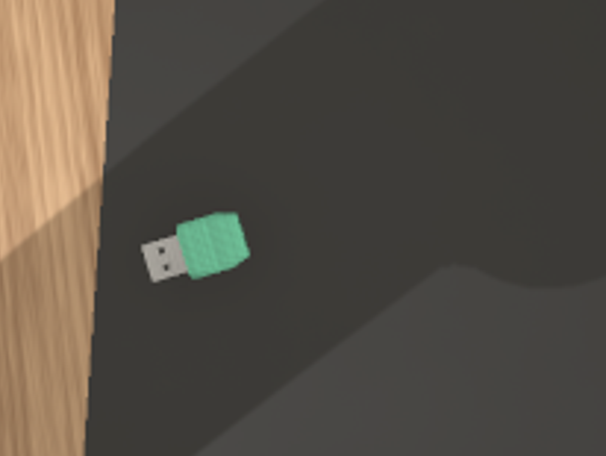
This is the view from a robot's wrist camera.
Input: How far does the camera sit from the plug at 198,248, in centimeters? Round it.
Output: 22 centimeters
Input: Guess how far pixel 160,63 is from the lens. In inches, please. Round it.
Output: 9 inches
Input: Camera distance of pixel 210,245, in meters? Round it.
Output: 0.22 meters
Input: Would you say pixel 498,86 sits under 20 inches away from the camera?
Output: yes
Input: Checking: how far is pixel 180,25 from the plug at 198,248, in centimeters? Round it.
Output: 7 centimeters
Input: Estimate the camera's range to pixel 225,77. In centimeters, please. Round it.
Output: 23 centimeters
